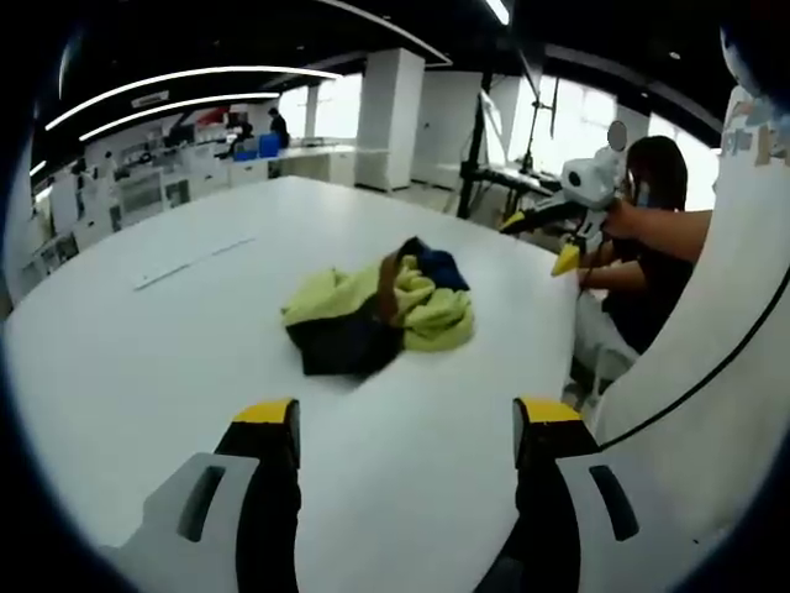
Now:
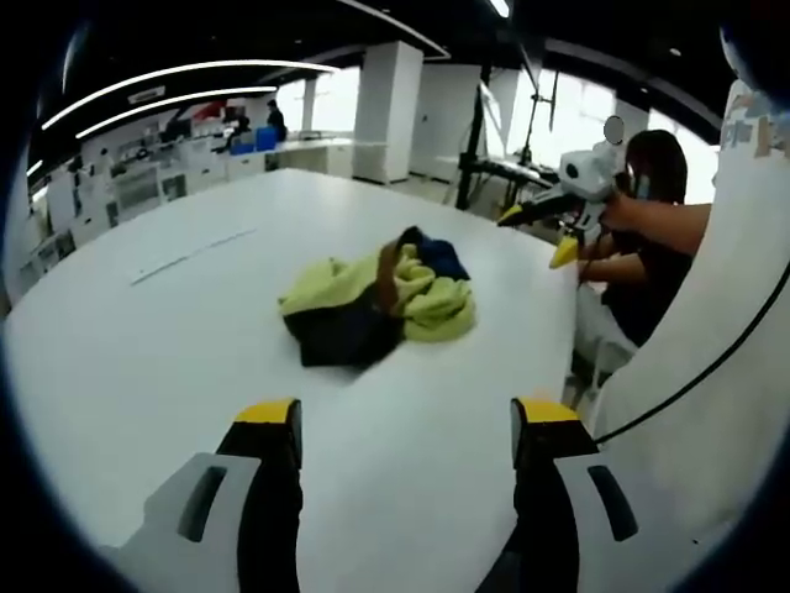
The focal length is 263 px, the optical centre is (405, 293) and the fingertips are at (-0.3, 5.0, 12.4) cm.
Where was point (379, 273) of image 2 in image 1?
[380, 284]
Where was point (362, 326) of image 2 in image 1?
[363, 336]
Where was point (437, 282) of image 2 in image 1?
[437, 293]
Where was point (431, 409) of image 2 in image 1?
[429, 417]
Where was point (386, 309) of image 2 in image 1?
[387, 320]
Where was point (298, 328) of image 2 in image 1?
[299, 337]
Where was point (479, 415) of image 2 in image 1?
[478, 422]
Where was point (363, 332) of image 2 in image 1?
[364, 342]
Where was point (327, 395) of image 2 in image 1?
[327, 403]
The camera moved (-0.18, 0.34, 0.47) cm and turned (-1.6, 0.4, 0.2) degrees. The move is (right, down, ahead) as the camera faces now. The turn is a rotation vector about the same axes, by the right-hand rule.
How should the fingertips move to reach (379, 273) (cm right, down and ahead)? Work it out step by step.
Match in image 1: (380, 284)
Lens distortion: small
Corrected for the turn = (380, 284) rotated by (1.6, -0.4, -0.2) degrees = (378, 277)
Shift in y = 277 − 273 = 4 px, too small to triangulate
Depth ≈ 27.4 cm
Right of the camera = (x − centre x) × depth / focal length = (379 − 405) × 27.4 / 263 = -2.7 cm
Down from the camera = (y − centre y) × depth / focal length = (273 − 293) × 27.4 / 263 = -2.1 cm
Offset = (right, down, depth) − fingertips = (-2.7, -2.1, 27.4) − (-0.3, 5.0, 12.4) = (-2.4, -7.1, 15.0) cm
Would closing now pinch that exact spot? no
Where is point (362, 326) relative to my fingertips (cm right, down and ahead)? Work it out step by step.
Match in image 1: (363, 336)
Lens distortion: small
Corrected for the turn = (363, 336) rotated by (1.6, -0.4, -0.2) degrees = (361, 329)
Shift in y = 329 − 326 = 3 px, too small to triangulate
Depth ≈ 23.6 cm
Right of the camera ≈ -4.0 cm
Down from the camera ≈ 3.1 cm
Offset = (right, down, depth) − fingertips = (-4.0, 3.1, 23.6) − (-0.3, 5.0, 12.4) = (-3.7, -1.9, 11.2) cm
Would closing now pinch that exact spot? no
